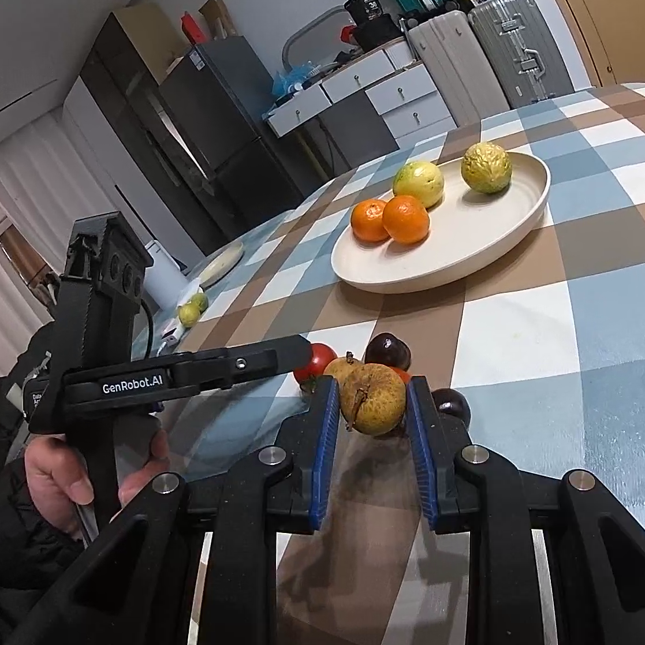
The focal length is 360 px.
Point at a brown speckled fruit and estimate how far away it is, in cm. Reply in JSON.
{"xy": [371, 391], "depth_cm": 11.8}
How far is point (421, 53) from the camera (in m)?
1.561
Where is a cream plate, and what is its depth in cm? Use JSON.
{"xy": [474, 229], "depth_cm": 28.7}
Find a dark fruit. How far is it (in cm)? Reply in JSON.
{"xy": [387, 351], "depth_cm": 20.0}
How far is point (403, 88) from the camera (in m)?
1.738
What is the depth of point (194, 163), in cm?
260.6
